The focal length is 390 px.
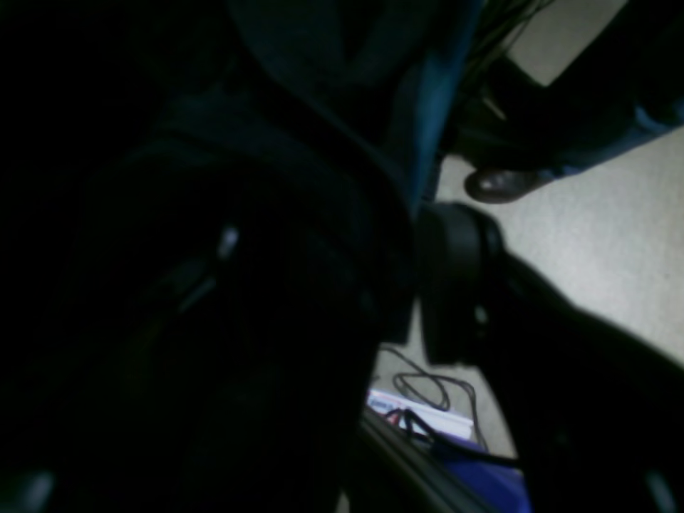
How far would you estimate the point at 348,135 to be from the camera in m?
0.143

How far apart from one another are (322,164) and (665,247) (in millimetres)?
1373

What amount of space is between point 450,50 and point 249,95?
0.102 meters

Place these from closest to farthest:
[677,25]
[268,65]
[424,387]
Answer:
[268,65]
[677,25]
[424,387]

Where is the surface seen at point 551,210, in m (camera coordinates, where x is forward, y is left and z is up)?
(1.049, -0.584, 0.128)

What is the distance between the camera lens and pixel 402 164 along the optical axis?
0.513 ft

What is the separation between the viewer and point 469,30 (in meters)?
0.195

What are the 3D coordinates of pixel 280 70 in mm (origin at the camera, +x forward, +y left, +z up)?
(140, 22, 66)

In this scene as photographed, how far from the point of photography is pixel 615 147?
0.778 meters

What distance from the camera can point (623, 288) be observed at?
1054mm

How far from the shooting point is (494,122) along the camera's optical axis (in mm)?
1028

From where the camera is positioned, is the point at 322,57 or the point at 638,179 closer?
the point at 322,57

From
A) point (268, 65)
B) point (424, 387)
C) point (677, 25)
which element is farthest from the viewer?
point (424, 387)

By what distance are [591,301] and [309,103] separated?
1.141 metres

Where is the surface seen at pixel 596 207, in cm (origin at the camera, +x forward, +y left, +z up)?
(107.8, -73.4, 14.1)

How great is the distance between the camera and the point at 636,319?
1.048m

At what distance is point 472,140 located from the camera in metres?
1.012

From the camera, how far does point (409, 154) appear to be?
0.159 meters

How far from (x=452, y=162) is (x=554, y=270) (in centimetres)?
40.2

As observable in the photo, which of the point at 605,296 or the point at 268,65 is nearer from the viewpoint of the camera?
the point at 268,65

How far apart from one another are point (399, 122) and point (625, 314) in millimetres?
1195

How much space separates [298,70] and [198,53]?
0.038 metres

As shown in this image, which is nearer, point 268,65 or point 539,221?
point 268,65
